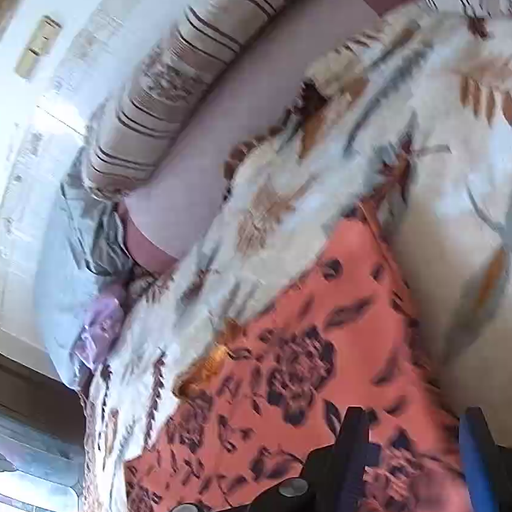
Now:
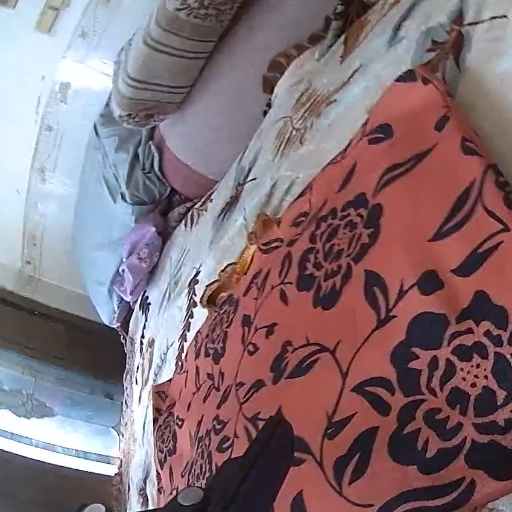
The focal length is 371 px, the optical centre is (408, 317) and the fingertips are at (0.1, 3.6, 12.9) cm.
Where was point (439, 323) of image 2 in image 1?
[374, 449]
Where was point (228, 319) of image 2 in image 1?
[203, 415]
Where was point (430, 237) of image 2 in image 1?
[370, 381]
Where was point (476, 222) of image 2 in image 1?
[399, 377]
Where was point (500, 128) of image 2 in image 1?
[436, 273]
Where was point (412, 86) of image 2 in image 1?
[356, 226]
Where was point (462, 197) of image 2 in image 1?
[392, 352]
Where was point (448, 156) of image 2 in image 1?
[382, 310]
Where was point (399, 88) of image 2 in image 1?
[346, 225]
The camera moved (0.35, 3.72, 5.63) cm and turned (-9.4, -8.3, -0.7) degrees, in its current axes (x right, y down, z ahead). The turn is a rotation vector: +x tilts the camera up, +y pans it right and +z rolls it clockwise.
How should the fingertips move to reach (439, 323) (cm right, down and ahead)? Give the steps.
Same point in image 1: (374, 449)
Lens distortion: too large to triangulate
Depth: about 14.5 cm
Right of the camera = (x - centre x) * depth / focal length = (439 - 408) * 14.5 / 371 = 1.2 cm
Down from the camera = (y - centre y) * depth / focal length = (323 - 317) * 14.5 / 371 = 0.2 cm
Offset = (right, down, depth) - fingertips = (1.2, 0.2, 14.5) - (0.1, 3.6, 12.9) = (1.1, -3.4, 1.6) cm
Between the fingers? no
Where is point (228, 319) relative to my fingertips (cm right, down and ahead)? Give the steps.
Same point in image 1: (203, 415)
Lens distortion: too large to triangulate
Depth: about 30.2 cm
Right of the camera: about -15.9 cm
Down from the camera: about 0.2 cm
Offset = (right, down, depth) - fingertips = (-15.9, 0.2, 30.2) - (0.1, 3.6, 12.9) = (-16.0, -3.4, 17.3) cm
Between the fingers? no
